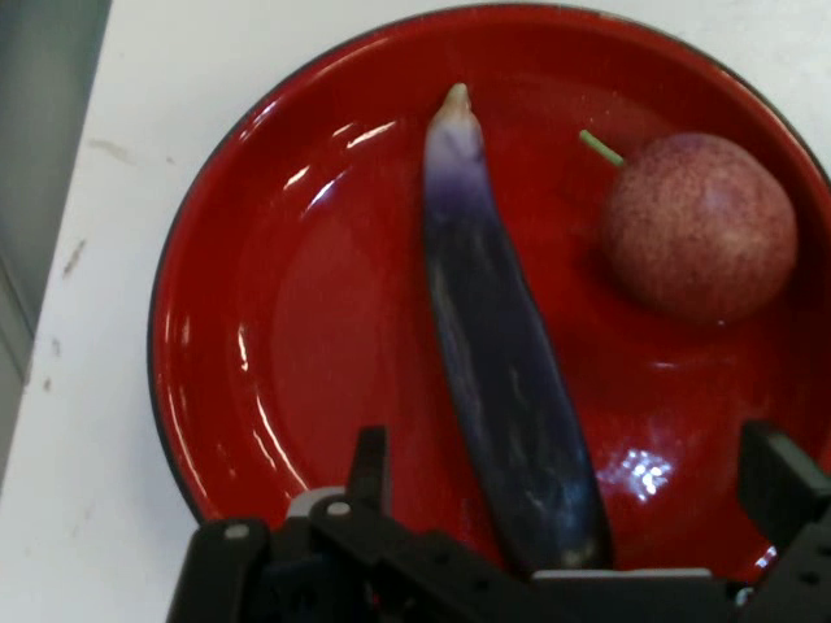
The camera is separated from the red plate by 0.31 m.
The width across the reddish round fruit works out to 0.06 m.
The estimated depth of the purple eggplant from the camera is 0.25 m.
